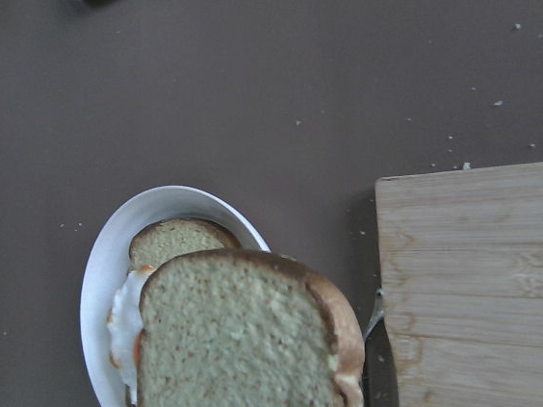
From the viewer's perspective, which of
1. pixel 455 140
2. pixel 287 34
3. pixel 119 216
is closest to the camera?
pixel 455 140

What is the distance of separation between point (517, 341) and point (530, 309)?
1.6cm

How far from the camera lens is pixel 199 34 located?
0.351 metres

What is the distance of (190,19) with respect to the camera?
1.172ft

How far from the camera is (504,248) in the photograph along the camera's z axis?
0.212m

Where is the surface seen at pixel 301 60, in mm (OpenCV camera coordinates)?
(21, -97, 301)

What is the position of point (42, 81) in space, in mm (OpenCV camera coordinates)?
(-235, -126, 465)

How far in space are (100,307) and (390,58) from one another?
0.291 metres

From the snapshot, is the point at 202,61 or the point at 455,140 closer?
the point at 455,140

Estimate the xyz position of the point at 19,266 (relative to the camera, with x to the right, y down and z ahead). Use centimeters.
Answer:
(-26.6, 6.6, 47.6)

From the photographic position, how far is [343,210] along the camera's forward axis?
0.279 meters

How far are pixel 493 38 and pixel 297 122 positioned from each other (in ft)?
0.408

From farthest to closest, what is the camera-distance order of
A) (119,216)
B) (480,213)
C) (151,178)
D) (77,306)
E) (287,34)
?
(77,306) → (151,178) → (119,216) → (287,34) → (480,213)

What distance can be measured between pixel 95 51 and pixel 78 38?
0.033 metres

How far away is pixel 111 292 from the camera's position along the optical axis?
14.40 inches

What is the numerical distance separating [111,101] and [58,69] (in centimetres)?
9.3

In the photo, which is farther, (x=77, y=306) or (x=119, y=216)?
(x=77, y=306)

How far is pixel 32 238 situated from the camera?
1.526ft

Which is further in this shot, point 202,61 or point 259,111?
point 202,61

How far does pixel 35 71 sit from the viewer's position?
473 millimetres

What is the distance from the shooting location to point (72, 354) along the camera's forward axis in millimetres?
422

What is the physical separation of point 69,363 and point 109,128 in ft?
0.736

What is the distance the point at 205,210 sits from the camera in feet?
1.052
